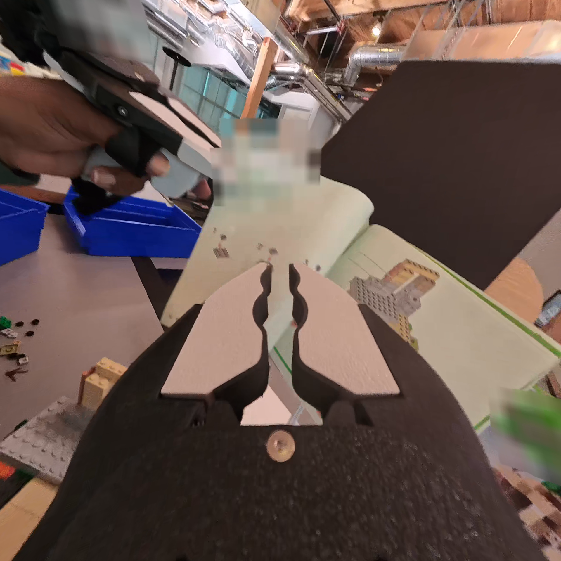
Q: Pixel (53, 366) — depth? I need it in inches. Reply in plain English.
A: Pixel (53, 366) is at a depth of 12.6 in.
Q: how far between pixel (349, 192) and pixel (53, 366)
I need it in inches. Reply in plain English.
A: Pixel (349, 192) and pixel (53, 366) sit about 17.0 in from each other.
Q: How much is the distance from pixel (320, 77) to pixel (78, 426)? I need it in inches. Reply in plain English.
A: Measured point to point, pixel (320, 77) and pixel (78, 426) are 207.8 in apart.
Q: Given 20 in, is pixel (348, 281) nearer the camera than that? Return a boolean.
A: True
